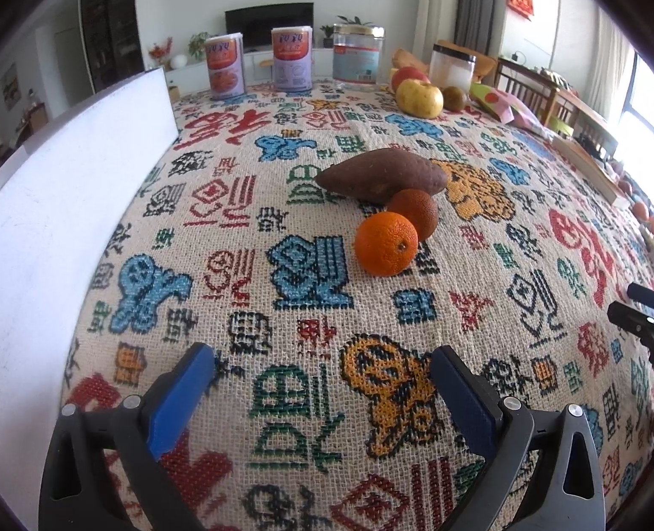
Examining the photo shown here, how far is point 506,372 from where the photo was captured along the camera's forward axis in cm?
10.5

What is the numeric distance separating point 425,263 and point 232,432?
0.134 m

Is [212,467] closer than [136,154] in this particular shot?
Yes

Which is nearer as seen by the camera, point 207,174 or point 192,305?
point 192,305

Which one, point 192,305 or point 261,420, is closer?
point 261,420

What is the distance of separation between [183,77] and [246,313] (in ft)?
9.875

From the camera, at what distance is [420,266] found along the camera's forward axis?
0.145m

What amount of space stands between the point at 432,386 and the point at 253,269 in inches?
4.33

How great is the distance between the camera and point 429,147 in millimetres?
247

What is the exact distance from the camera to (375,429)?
3.63 inches

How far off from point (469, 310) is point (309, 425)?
0.101 metres

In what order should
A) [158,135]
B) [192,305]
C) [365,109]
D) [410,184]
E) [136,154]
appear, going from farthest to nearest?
[365,109], [158,135], [136,154], [410,184], [192,305]

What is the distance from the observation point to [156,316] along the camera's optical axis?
120 millimetres

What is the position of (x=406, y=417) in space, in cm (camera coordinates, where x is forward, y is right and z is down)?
(9.5, 3.5, 6.5)

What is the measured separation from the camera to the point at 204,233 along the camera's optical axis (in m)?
0.158

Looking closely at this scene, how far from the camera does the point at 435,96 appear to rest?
0.281 m

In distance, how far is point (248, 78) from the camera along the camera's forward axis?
2.058m

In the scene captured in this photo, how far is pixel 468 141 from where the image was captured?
0.274 m

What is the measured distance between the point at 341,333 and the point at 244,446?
0.068 meters

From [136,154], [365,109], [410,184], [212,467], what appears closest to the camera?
[212,467]

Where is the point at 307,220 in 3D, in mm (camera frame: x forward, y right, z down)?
(167, -12, -29)

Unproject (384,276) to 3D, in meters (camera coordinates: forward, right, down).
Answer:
(0.142, 0.032, 0.006)

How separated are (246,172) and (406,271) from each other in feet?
0.493
